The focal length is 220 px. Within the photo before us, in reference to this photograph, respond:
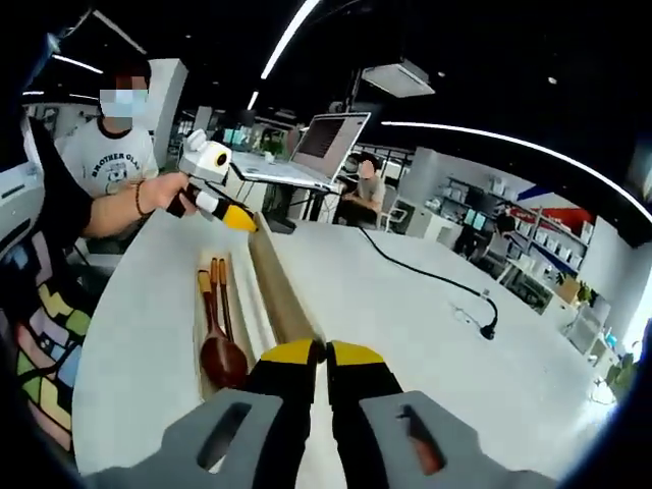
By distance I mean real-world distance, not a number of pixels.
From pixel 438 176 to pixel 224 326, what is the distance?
523.7 centimetres

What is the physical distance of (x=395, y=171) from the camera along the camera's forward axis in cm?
487.0

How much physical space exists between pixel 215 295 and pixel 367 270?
30.4cm

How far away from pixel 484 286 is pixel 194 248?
0.84 m

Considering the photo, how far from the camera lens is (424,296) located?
0.40m

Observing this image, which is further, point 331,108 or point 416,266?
point 331,108

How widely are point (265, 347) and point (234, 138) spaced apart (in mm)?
3829

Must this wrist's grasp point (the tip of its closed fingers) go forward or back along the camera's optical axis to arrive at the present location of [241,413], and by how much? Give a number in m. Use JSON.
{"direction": "back", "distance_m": 0.081}

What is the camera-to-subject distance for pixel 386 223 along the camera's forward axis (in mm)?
2367

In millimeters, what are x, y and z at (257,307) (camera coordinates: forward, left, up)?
(245, 80, -76)

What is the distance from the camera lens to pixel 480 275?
0.70m

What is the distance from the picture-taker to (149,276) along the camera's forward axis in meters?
0.21

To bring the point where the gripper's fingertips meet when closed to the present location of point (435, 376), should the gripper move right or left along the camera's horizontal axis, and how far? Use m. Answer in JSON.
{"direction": "right", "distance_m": 0.128}

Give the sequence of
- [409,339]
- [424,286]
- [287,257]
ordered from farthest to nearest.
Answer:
[424,286] > [287,257] > [409,339]

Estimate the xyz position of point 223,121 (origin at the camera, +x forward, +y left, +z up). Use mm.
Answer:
(3386, 1947, 2395)

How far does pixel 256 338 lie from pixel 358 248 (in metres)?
0.39

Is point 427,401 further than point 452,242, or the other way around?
point 452,242

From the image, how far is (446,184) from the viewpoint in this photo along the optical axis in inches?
162.43

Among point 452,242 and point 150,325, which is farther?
point 452,242

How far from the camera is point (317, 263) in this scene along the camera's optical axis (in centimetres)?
40.1

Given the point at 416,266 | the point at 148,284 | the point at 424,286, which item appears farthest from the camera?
the point at 416,266

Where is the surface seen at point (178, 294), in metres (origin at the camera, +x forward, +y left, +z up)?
(0.210, 0.173, -0.061)

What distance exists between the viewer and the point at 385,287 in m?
0.39

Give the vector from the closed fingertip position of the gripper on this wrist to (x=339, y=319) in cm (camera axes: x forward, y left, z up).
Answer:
(14.4, -1.0, -4.4)

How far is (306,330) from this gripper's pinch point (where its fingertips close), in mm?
23

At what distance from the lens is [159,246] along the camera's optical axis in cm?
27.8

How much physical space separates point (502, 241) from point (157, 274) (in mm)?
4410
